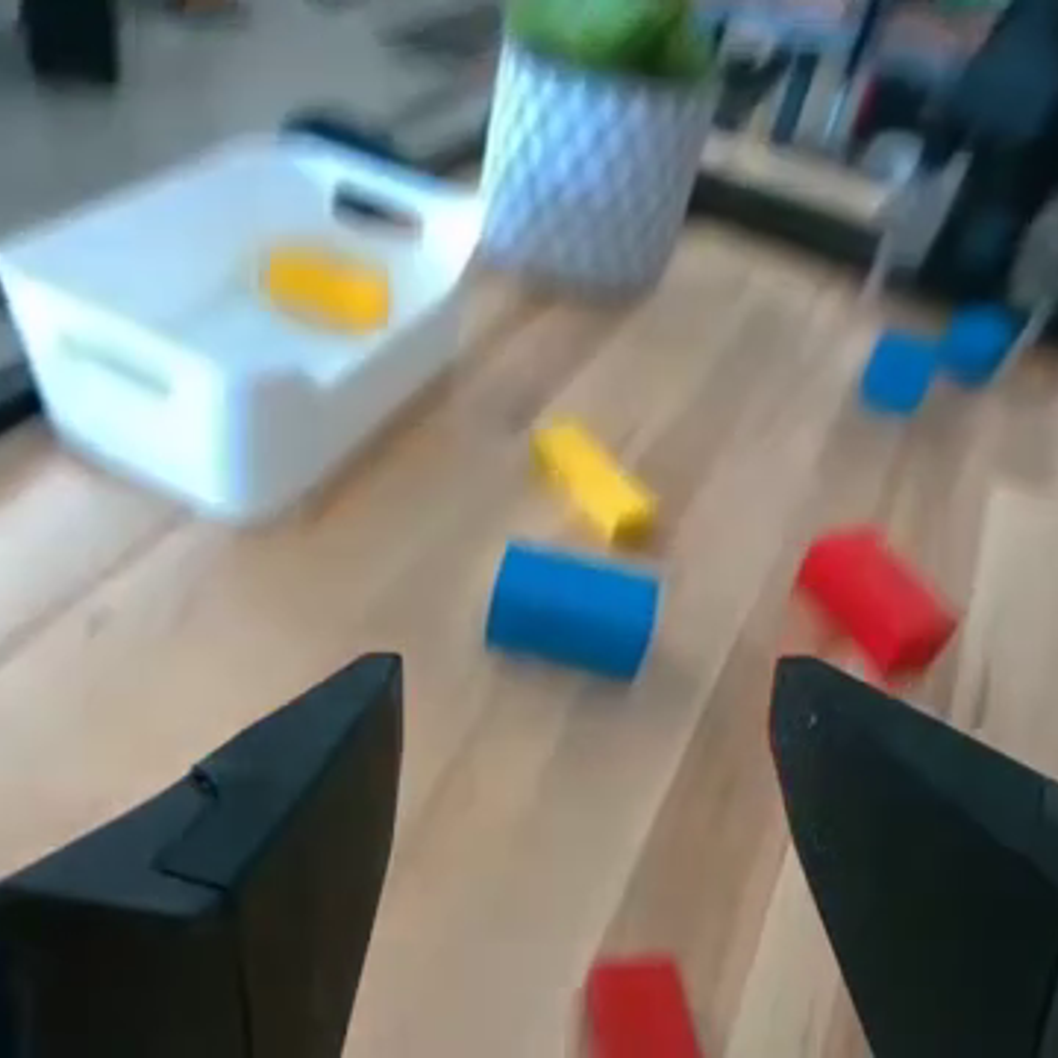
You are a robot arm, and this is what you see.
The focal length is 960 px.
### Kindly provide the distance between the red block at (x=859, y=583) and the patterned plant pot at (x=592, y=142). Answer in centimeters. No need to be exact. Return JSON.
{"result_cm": 30}

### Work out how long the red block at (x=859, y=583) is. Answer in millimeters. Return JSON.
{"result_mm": 68}

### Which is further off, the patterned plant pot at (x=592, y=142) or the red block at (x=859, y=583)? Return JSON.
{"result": "patterned plant pot"}

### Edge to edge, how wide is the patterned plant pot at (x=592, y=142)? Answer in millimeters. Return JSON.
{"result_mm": 127}

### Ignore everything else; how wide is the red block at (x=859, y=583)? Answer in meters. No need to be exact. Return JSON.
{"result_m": 0.04}

